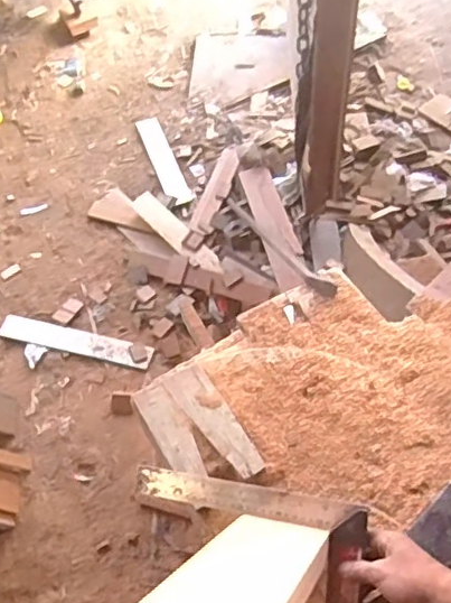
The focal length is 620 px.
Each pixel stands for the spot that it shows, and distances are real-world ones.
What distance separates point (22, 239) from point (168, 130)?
25.13 inches

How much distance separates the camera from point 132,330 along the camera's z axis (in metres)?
1.755

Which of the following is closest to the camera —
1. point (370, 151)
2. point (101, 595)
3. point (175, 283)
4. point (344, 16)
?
point (344, 16)

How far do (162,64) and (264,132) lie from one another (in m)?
0.592

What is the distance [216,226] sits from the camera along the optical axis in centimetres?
187.1

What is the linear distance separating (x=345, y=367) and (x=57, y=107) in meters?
1.795

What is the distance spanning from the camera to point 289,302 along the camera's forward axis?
1.083 m

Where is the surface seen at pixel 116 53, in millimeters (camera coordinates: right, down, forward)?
(-430, -977, 2459)

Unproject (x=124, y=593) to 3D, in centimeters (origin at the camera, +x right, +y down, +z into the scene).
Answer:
(-22.9, 66.1, 140.1)

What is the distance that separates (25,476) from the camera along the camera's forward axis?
1.547 m

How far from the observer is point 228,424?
0.914 m

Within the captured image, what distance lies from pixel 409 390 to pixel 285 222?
953 millimetres

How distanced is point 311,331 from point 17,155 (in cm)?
157.5

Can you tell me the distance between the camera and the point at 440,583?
2.037 feet

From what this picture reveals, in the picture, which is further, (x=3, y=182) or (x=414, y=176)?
(x=3, y=182)

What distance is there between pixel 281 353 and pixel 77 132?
156.1 cm

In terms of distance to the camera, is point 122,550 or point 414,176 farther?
point 414,176

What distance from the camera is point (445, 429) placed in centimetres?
88.9

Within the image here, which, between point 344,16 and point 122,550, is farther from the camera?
point 122,550

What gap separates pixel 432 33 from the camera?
2497 mm

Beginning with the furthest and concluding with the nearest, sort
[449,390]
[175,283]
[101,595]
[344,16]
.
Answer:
[175,283], [101,595], [344,16], [449,390]

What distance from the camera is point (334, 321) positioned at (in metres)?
1.041

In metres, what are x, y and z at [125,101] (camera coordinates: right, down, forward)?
(-0.375, -0.747, 2.335)
